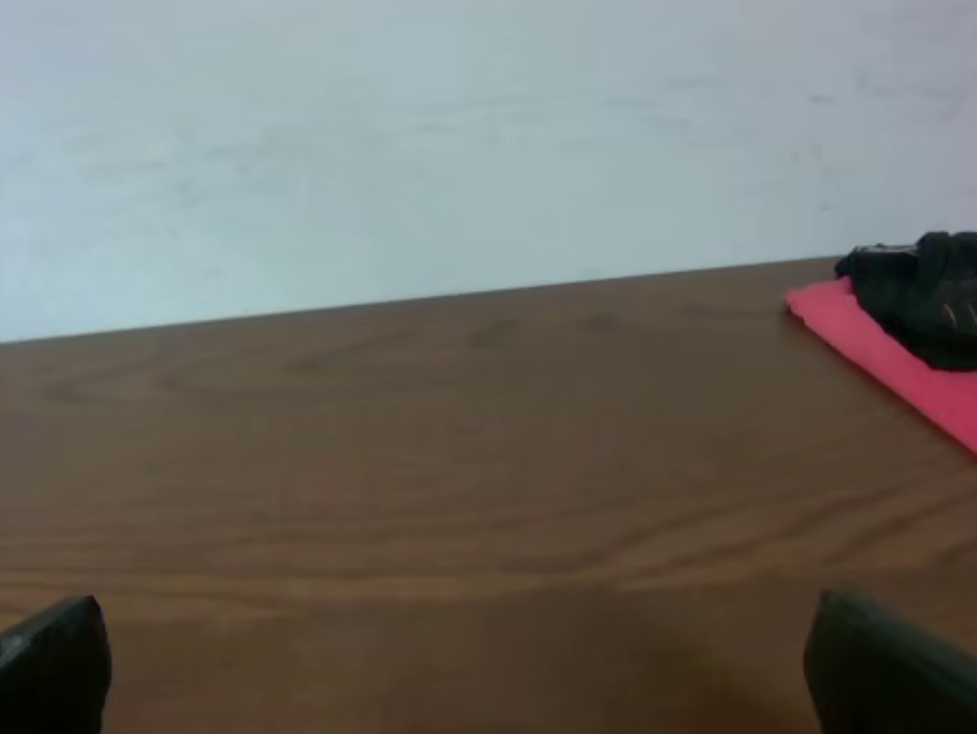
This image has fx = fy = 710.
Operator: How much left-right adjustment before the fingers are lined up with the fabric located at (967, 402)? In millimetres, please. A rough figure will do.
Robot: I'd say 272 millimeters to the right.
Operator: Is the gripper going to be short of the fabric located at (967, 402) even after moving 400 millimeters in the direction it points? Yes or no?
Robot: no
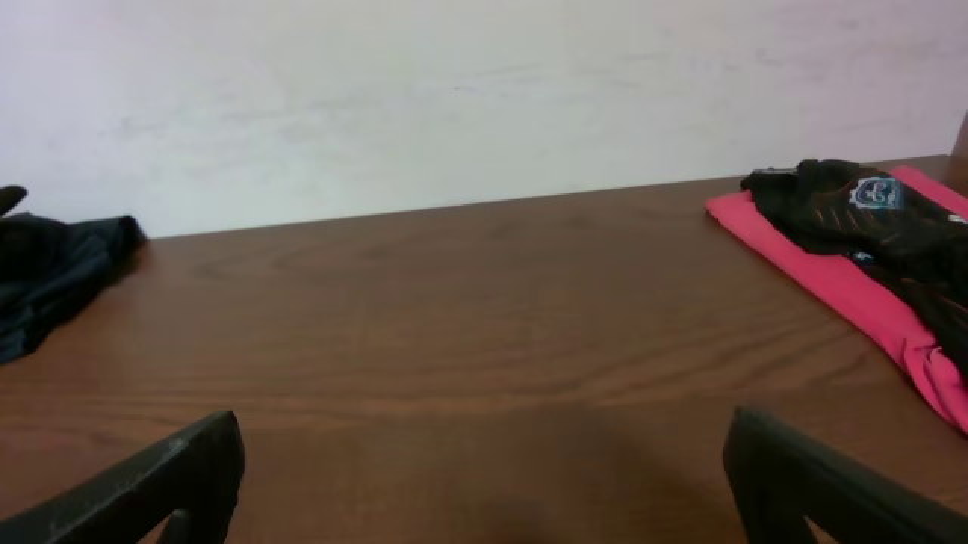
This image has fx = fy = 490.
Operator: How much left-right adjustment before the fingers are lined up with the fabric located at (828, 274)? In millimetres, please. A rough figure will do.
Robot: I'd say 269 millimeters to the right.
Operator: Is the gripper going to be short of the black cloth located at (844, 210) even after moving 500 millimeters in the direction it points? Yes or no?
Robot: no
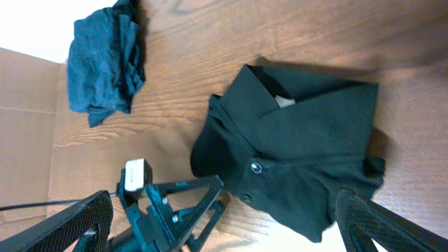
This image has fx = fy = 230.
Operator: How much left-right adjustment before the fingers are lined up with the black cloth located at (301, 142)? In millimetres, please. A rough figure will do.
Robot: I'd say 79 millimeters to the right.
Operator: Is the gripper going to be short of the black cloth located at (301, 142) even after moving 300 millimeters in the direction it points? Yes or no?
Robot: no
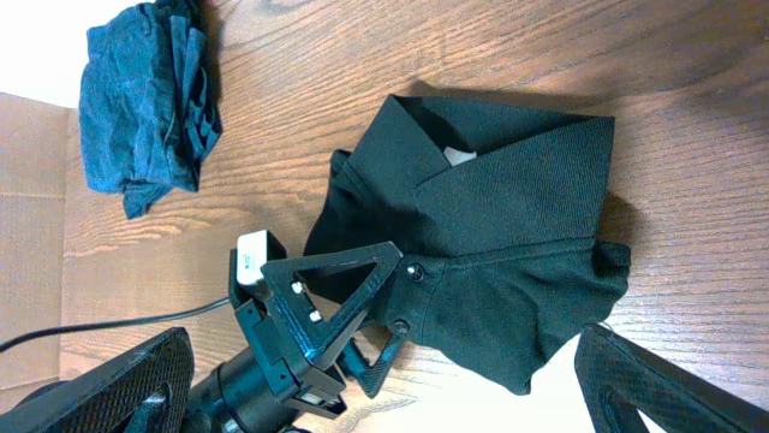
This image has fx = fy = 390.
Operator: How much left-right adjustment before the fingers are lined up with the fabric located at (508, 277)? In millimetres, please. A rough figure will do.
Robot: I'd say 77 millimeters to the right.
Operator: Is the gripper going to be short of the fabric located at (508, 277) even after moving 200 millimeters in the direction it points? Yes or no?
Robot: no
